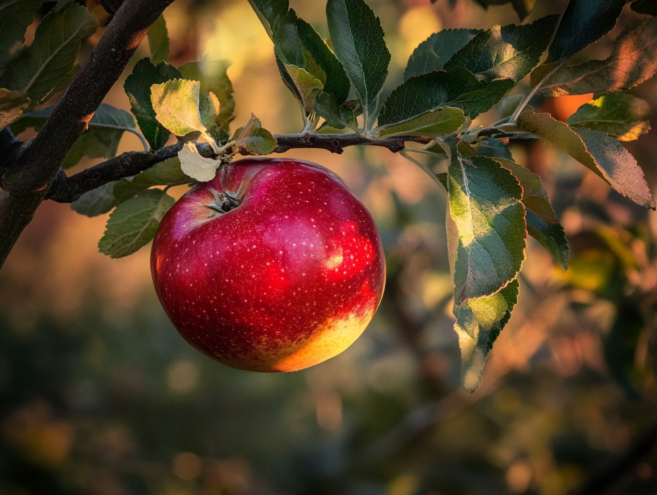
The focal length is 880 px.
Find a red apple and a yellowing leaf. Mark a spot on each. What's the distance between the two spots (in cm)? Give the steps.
Red apple: pixel (269, 265), depth ≈ 30.8 cm
Yellowing leaf: pixel (197, 164), depth ≈ 29.0 cm
Offset across the image ≈ 4.0 cm
Depth offset = 30.8 − 29.0 = 1.8 cm
Total distance = √(offset across the image² + depth offset²) = √(4.0² + 1.8²) = 4.4 cm
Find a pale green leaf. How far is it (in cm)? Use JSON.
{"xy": [592, 153], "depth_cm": 29.4}
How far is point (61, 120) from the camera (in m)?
0.28
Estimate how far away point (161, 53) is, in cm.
35.6
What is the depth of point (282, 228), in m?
0.31
